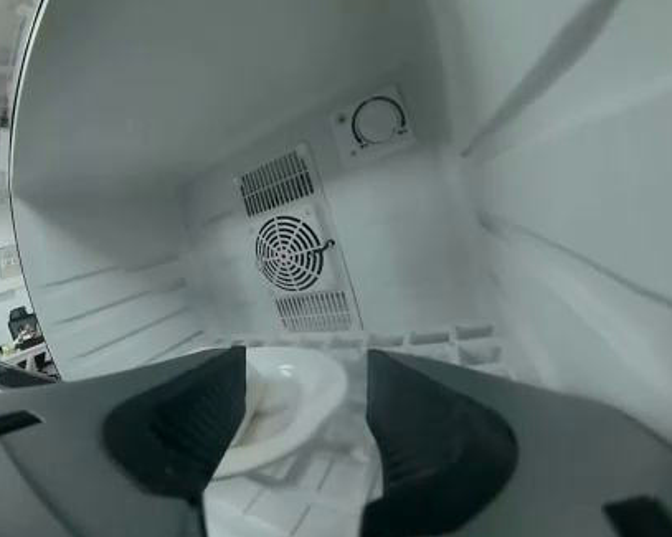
Say which is more distant from the camera: the fan grille at <286, 248> or the point at <251, 96>.
Answer:
fan grille at <286, 248>
What's the depth of the point at <446, 131> in this frame (cm)? A rough figure will do.
Answer:
16
I need to know: is the point at <116, 113> nearer the camera than the point at <288, 167> is?
Answer:
Yes
Need depth of the point at <123, 60> from the camera. Measure in cm. A rough figure will do.
Answer:
7
whether the point at <449, 66> is farther from the viewer than the point at <278, 273>
Answer:
No
Kindly provide the distance between the point at <288, 167> and the fan grille at <286, 248>. Measure in cm. A rough figure will do.
Answer:
8
how far away is the point at <446, 131> from the point at <123, 60>
Measure in cm. A rough figure will do.
Answer:
21
